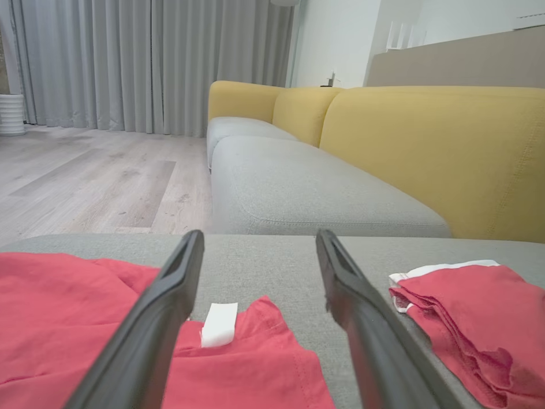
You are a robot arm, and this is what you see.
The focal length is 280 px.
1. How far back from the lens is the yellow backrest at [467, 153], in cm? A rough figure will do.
75 centimetres
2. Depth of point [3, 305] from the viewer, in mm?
184 millimetres
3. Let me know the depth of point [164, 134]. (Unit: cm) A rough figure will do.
333 centimetres
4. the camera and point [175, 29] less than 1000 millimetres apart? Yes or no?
no
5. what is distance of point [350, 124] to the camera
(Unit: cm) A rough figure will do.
136 centimetres
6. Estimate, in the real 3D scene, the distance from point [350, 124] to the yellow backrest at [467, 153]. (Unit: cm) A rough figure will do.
67 centimetres
